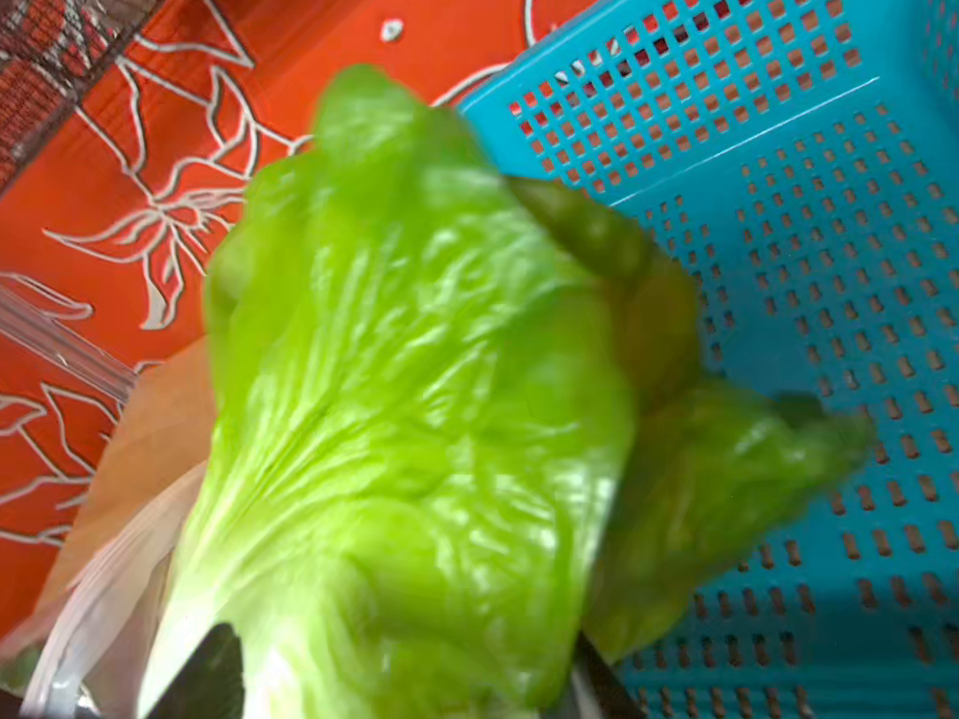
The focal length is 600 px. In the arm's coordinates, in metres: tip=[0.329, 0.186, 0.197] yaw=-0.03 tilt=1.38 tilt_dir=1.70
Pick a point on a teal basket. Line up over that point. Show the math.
Teal basket: at (916, 102)
Going straight down, the gripper lands at: (398, 651)
Gap right in the image ≈ 0.184 m
Gap up in the image ≈ 0.247 m
Image right, in the arm's axes = (cos(yaw), sin(yaw)) = (cos(-0.03), sin(-0.03)) = (1.000, -0.030)
Image up, in the arm's axes = (-sin(yaw), cos(yaw)) = (0.030, 1.000)
Move = gap right × image right + gap up × image up = 0.184 × (1.000, -0.030) + 0.247 × (0.030, 1.000) = (0.191, 0.241) m
Target = tip + move = (0.329, 0.186) + (0.191, 0.241) = (0.520, 0.427) m
Distance to move = √(0.191² + 0.241²) = 0.308 m
Lined up before moving (within 0.02 m)? 0.308 ≥ 0.02, so no
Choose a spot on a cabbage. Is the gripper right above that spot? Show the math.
Cabbage: at (450, 327)
Going straight down, the gripper lands at: (398, 651)
Gap right in the image ≈ 0.028 m
Gap up in the image ≈ 0.035 m
Image right, in the arm's axes = (cos(yaw), sin(yaw)) = (cos(-0.03), sin(-0.03)) = (1.000, -0.030)
Image up, in the arm's axes = (-sin(yaw), cos(yaw)) = (0.030, 1.000)
Move = gap right × image right + gap up × image up = 0.028 × (1.000, -0.030) + 0.035 × (0.030, 1.000) = (0.029, 0.034) m
Target = tip + move = (0.329, 0.186) + (0.029, 0.034) = (0.358, 0.220) m
Distance to move = √(0.029² + 0.034²) = 0.045 m
Lined up (within 0.02 m)? 0.045 ≥ 0.02, so no
